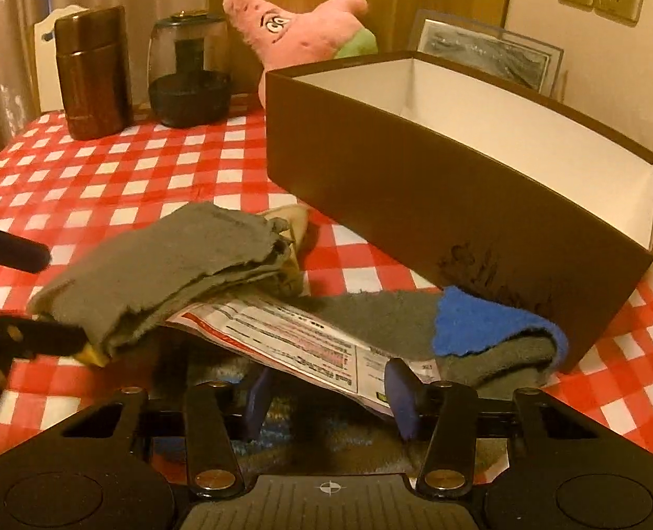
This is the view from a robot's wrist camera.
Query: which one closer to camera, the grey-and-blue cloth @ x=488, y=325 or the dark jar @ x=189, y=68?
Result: The grey-and-blue cloth, by the look of it.
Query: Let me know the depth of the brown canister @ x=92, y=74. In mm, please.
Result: It's about 419 mm away.
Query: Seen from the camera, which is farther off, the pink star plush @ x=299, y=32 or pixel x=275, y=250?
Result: The farther one is the pink star plush @ x=299, y=32.
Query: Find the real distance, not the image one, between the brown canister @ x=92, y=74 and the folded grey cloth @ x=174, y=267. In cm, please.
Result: I get 41.0 cm.
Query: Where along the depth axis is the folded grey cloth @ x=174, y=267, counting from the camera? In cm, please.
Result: Somewhere near 20.9 cm.
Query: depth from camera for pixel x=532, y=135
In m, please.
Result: Pixel x=532, y=135 sits about 0.387 m away.
